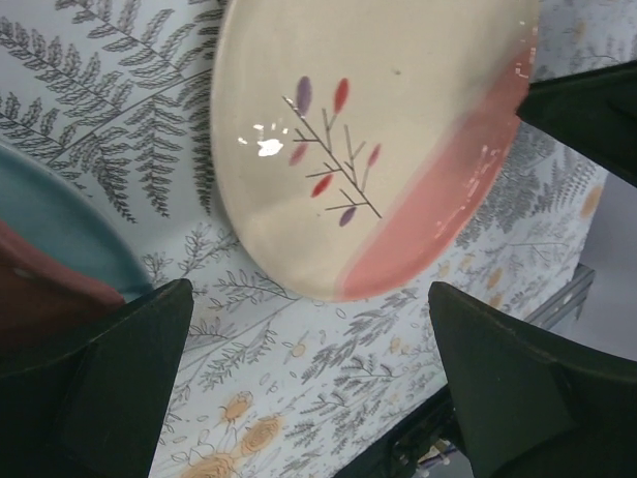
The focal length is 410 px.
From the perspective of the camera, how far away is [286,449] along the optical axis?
0.283m

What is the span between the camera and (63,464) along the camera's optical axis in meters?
0.075

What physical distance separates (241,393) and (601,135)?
0.735 feet

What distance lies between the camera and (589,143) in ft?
0.615

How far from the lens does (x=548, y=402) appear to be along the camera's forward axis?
7.5 cm

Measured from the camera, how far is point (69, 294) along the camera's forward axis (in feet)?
0.395

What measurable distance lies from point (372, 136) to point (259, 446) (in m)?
0.206

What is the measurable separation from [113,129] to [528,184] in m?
0.320

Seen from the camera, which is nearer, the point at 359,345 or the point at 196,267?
the point at 196,267

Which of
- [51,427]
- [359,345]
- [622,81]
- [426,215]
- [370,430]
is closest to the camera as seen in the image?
[51,427]

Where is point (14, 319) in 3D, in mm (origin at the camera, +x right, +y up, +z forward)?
(-91, -24, 118)

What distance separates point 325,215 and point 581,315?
0.574 meters

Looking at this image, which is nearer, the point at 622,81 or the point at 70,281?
the point at 70,281

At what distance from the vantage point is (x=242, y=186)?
0.548 ft

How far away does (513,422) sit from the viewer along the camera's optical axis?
0.290 ft

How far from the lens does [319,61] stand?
166 mm

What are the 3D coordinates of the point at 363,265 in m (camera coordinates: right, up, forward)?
(0.026, -0.015, 0.233)

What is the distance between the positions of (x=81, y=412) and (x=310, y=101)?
139 mm

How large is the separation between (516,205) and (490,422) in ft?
0.925

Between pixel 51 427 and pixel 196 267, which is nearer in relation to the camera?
pixel 51 427

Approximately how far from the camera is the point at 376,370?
0.313 metres

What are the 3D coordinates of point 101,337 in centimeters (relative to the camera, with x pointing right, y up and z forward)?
(-4.9, -2.2, 9.0)

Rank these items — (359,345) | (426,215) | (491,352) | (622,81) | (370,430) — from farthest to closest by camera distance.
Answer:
(370,430) > (359,345) > (426,215) > (622,81) > (491,352)
